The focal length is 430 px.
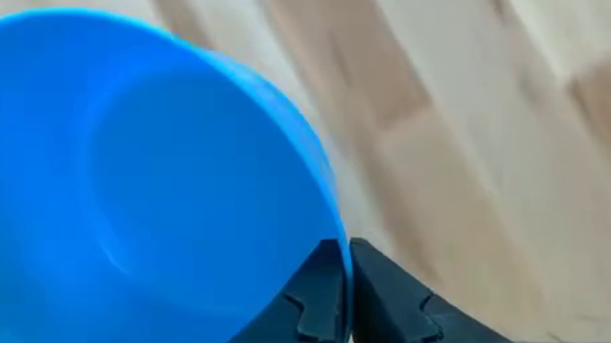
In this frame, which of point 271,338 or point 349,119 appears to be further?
point 349,119

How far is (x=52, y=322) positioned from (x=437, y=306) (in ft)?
0.36

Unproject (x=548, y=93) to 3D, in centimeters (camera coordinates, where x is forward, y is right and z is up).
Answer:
(16.5, 9.3, 3.0)

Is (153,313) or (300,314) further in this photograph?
(153,313)

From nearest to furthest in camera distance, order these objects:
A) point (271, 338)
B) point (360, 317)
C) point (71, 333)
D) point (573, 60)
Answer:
point (271, 338) → point (360, 317) → point (71, 333) → point (573, 60)

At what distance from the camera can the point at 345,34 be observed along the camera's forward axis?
0.18 metres

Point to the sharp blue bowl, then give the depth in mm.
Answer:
[112, 182], 132 mm

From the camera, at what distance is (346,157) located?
7.24 inches

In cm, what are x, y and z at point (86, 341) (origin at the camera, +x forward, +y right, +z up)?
(12.2, -6.3, -4.9)

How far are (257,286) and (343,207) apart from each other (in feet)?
0.22

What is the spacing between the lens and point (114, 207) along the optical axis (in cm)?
13.3

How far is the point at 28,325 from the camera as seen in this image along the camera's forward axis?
4.69 inches

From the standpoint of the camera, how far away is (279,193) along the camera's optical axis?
0.395ft

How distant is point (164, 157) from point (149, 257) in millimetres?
33

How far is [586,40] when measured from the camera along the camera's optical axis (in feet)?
0.53

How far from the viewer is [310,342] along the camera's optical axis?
2.31 inches

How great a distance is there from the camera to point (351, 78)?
18.3 cm

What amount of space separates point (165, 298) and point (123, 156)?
0.152 feet
